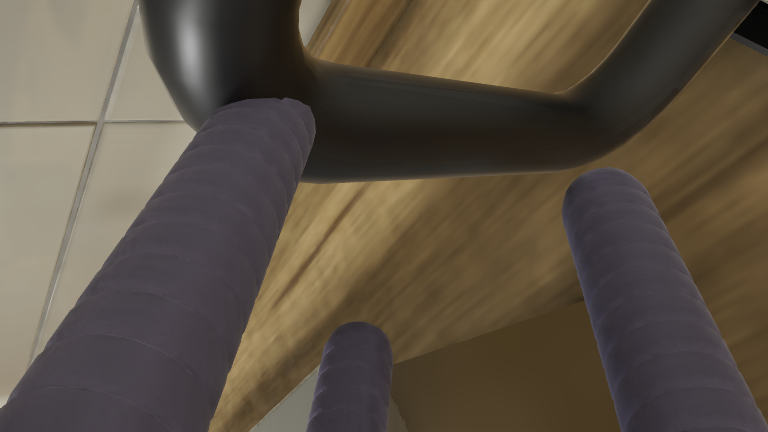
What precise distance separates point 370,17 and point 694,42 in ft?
0.65

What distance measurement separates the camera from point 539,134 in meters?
0.16

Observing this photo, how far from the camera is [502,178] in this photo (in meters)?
0.31

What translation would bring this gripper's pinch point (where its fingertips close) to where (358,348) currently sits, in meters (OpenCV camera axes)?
(-0.012, 0.031, 0.004)

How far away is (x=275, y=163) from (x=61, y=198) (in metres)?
0.34

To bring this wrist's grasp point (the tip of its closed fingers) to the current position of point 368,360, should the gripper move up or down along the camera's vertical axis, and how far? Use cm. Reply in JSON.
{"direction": "down", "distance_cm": 3.3}

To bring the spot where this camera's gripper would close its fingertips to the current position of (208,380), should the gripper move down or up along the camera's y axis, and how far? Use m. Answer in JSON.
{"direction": "down", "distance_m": 0.016}

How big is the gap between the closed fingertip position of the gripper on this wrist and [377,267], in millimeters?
252

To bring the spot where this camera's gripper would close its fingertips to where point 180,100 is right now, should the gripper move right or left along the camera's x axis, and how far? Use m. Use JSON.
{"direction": "left", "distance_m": 0.038}

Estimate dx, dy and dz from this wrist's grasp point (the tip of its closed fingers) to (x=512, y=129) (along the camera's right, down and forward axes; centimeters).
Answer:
(2.3, -1.9, 0.9)

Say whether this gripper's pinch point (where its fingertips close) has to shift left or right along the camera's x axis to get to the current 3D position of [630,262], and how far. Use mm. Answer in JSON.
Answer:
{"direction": "right", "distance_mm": 32}

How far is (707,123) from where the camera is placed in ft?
0.77

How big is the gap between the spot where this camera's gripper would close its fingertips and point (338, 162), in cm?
2.8

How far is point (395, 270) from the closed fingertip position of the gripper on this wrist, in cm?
23.9

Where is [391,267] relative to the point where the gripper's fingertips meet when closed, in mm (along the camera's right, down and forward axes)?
(-2, 31, 239)

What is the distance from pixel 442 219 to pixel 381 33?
0.11m

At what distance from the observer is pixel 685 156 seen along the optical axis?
24.2 centimetres

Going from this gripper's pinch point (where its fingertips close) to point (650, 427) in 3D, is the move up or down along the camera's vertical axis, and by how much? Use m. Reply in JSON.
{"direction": "down", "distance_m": 0.027}

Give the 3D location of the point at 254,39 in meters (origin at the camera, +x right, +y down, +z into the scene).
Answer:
(-0.018, -0.025, 0.092)

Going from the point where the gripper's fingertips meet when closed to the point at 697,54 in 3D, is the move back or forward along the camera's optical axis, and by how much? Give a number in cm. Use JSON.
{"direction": "forward", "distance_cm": 3.4}
